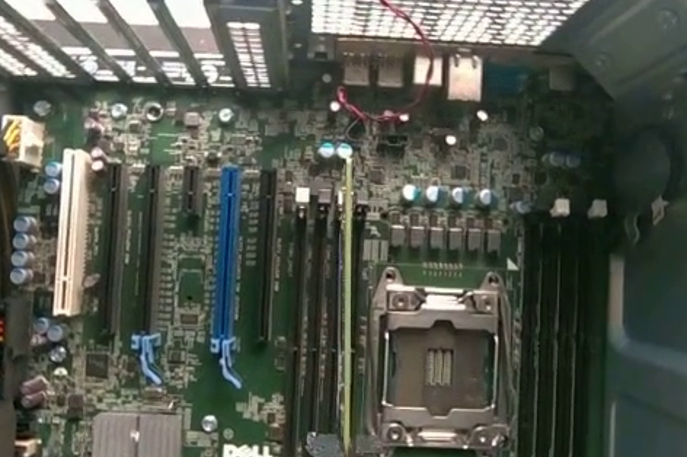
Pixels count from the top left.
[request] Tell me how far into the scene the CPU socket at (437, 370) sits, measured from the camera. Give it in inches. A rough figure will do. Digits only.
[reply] 12
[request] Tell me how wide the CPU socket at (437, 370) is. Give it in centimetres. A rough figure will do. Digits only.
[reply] 7
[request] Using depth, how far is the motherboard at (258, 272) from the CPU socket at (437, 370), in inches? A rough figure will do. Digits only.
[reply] 4
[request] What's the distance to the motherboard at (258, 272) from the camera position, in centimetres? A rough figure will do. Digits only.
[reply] 31
